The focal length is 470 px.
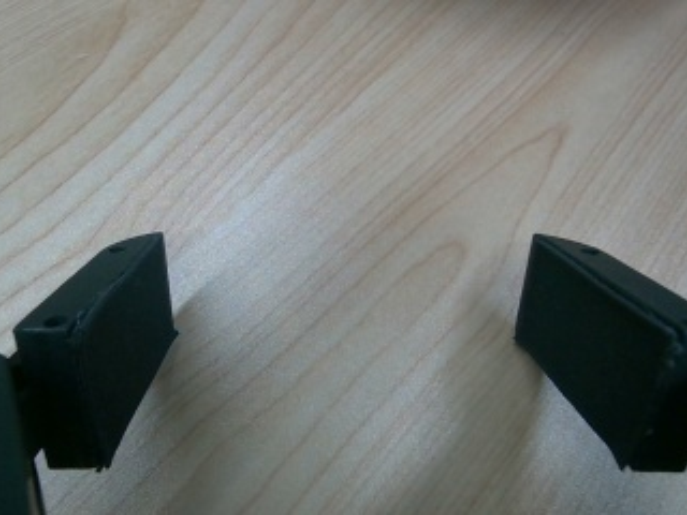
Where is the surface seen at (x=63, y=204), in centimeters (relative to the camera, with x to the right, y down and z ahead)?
(-7.1, -1.3, 11.2)

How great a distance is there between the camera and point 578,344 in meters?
0.078

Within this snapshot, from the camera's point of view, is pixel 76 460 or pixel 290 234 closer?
pixel 76 460

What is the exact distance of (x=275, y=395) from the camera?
9.7cm

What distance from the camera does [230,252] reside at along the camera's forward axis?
11.0cm

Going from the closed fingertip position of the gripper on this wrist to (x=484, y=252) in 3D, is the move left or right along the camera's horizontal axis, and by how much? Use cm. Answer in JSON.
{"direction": "right", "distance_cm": 3.3}

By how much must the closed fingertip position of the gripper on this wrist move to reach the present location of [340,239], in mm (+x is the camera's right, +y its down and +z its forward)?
(-2, -11, 1)

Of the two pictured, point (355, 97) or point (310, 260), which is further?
point (355, 97)

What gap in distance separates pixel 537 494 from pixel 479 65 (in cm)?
11.6

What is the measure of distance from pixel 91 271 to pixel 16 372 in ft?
0.059

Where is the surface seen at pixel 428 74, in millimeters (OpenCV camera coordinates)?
(25, -55, 140)

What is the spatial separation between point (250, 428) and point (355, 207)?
0.058m

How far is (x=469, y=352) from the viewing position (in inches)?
4.10

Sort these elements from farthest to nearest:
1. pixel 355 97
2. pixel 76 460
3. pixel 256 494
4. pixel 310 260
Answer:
pixel 355 97, pixel 310 260, pixel 256 494, pixel 76 460

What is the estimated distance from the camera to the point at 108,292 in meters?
0.065

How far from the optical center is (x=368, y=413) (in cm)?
9.7

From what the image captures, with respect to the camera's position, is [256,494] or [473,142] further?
[473,142]

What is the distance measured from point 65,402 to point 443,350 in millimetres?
74

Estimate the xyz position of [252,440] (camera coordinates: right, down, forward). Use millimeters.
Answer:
(-18, 37, 92)

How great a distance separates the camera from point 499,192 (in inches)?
4.88

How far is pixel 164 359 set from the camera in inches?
3.85

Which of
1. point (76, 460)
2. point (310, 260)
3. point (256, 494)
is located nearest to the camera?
point (76, 460)

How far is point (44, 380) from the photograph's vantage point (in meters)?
0.058

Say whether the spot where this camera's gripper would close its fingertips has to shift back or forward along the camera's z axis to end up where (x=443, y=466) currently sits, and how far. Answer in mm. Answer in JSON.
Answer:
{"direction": "back", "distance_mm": 19}

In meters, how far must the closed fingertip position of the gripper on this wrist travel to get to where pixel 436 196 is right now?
0.033

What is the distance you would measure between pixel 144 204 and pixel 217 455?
6.3cm

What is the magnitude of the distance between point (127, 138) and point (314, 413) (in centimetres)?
8.8
